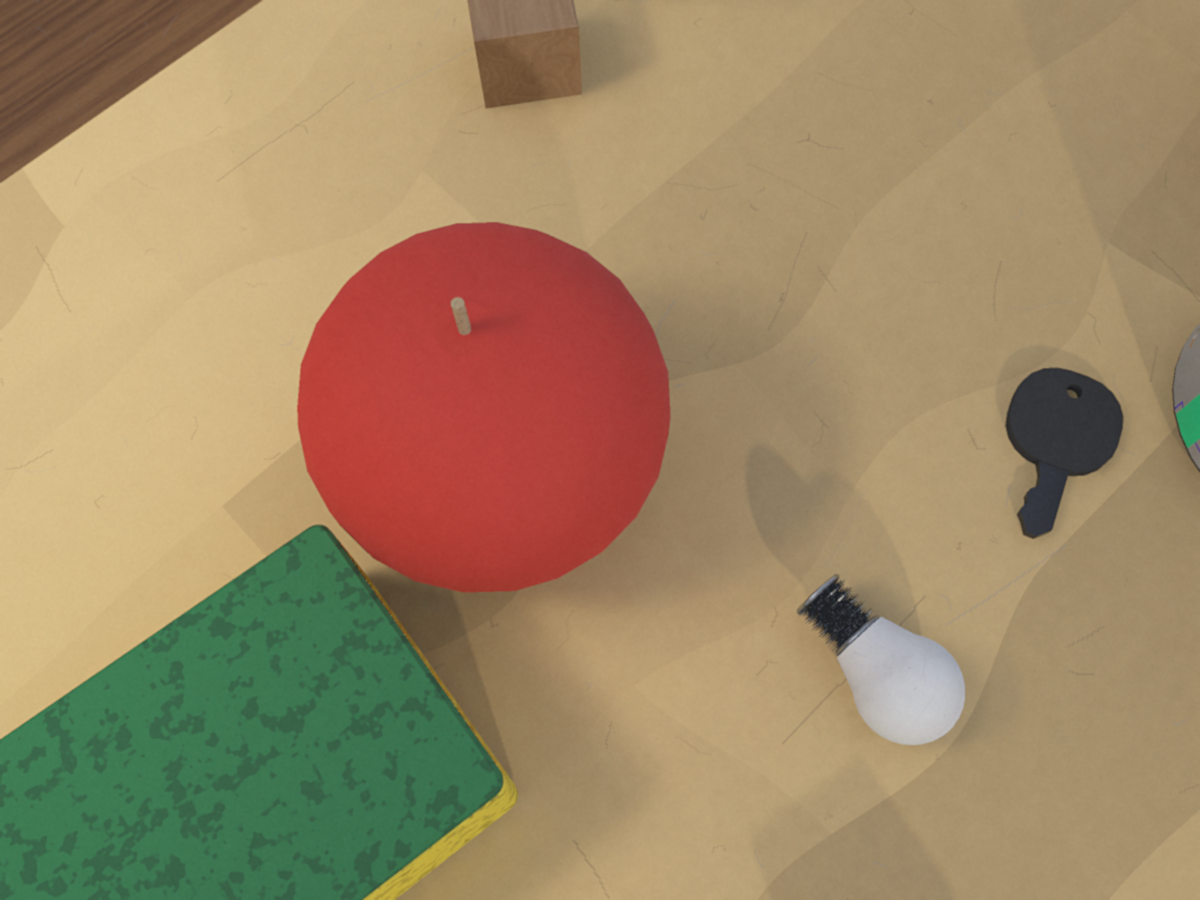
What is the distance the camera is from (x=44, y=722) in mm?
225

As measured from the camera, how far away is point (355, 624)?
9.10 inches

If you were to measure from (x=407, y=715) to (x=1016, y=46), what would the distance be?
0.263m

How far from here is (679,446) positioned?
0.946 ft

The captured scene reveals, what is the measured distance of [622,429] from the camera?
224mm

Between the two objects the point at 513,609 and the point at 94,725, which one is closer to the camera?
the point at 94,725

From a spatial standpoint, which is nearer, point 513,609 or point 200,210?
point 513,609

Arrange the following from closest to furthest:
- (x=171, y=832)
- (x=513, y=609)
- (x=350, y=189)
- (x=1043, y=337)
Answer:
(x=171, y=832) → (x=513, y=609) → (x=1043, y=337) → (x=350, y=189)

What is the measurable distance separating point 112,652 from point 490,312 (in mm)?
135

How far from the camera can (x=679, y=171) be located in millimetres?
320

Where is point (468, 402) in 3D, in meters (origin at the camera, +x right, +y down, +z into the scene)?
(-0.025, -0.009, 0.212)

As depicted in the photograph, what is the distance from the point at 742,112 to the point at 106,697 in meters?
0.230

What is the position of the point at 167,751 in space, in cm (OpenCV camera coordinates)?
(-8.6, 6.0, 22.2)

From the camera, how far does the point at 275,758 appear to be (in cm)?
22.1

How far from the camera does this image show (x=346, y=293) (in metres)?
0.232

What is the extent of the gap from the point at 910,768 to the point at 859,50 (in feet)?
0.684

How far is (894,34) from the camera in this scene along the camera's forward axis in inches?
13.25

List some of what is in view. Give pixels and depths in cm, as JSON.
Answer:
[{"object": "block", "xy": [526, 50], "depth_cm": 30.9}]
